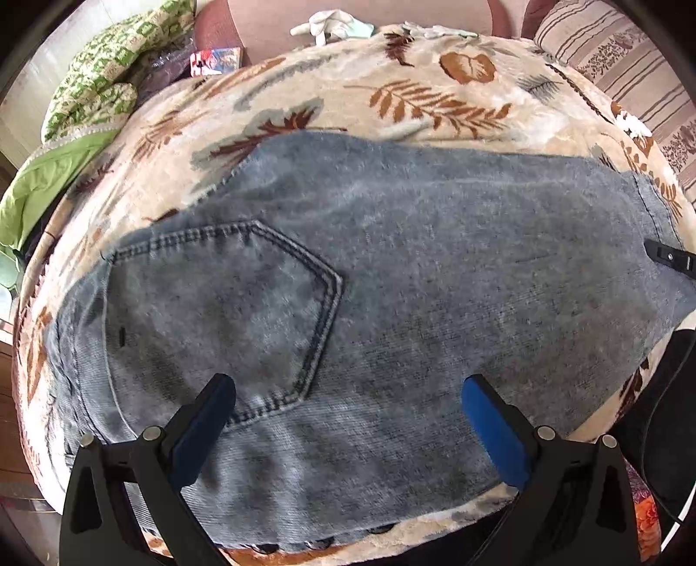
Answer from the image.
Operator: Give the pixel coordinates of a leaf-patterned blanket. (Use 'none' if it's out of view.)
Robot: x=435, y=100
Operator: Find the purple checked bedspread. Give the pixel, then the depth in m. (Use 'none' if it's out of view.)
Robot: none
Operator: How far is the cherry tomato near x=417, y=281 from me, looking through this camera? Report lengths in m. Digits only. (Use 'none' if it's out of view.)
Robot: none
